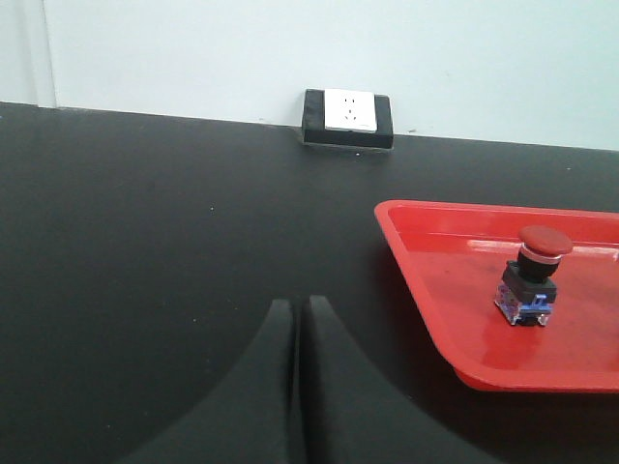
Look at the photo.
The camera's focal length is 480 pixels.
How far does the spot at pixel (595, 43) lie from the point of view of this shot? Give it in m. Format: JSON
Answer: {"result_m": 0.82}
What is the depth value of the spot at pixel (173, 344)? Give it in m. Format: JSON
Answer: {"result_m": 0.34}
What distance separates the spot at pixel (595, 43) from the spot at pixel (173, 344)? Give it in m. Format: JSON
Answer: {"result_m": 0.85}
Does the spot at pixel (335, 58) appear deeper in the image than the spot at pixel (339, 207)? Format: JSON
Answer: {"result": true}
